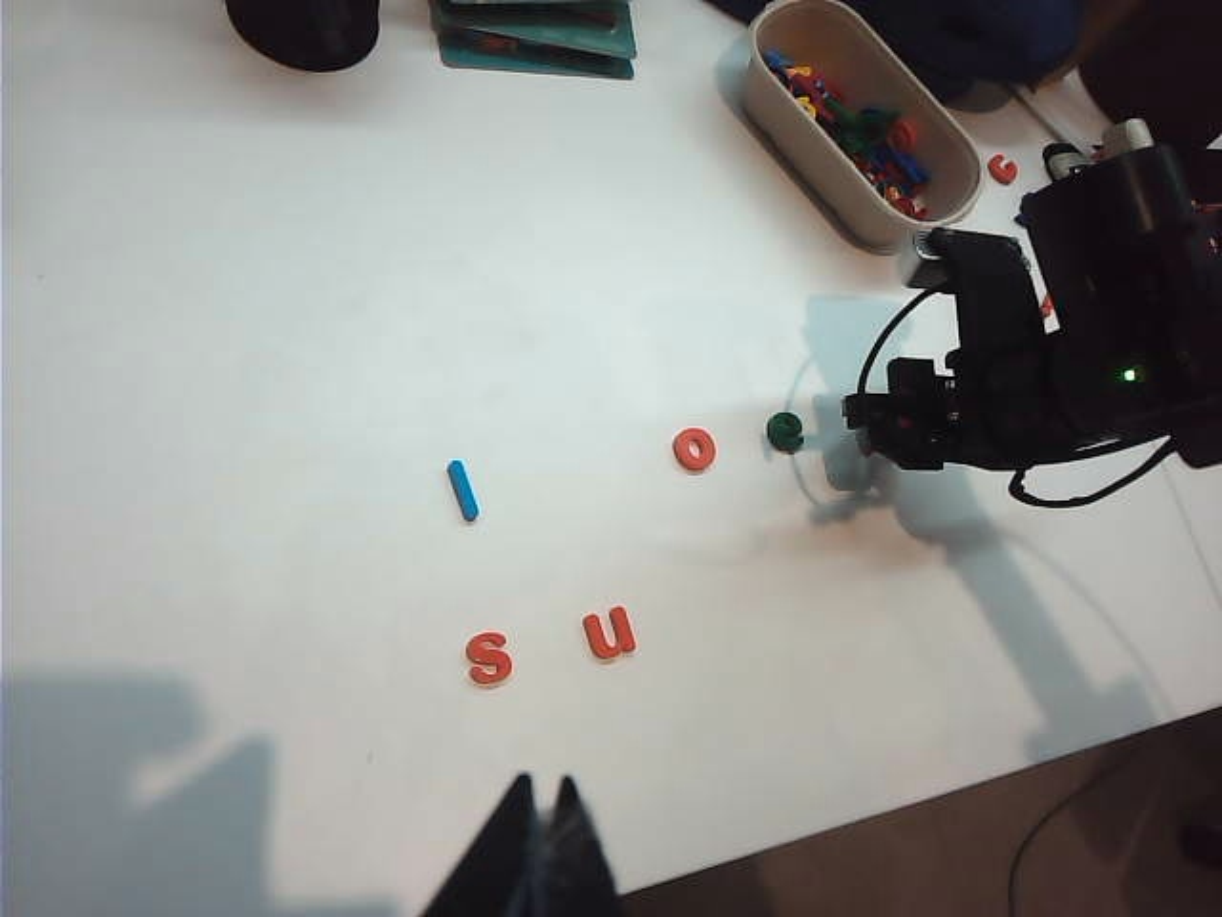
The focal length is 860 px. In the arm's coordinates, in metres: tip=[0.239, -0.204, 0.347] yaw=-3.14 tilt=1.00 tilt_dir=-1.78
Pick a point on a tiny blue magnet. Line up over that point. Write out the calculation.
Tiny blue magnet: pixel (455, 469)
Spot straight below the gripper: (359, 867)
Error right in the picture ≈ 0.017 m
Error up in the picture ≈ 0.182 m
Picture right, in the arm's axes = (cos(yaw), sin(yaw)) = (cos(-3.14), sin(-3.14)) = (-1.000, -0.002)
Picture up, in the arm's axes = (-sin(yaw), cos(yaw)) = (0.002, -1.000)
Move = error right × picture right + error up × picture up = 0.017 × (-1.000, -0.002) + 0.182 × (0.002, -1.000) = (-0.017, -0.182) m
New position = tip + move = (0.239, -0.204) + (-0.017, -0.182) = (0.222, -0.386) m
Distance to move = √((-0.017)² + (-0.182)²) = 0.183 m
Lined up before the move (within 0.02 m)? 0.183 ≥ 0.02, so no
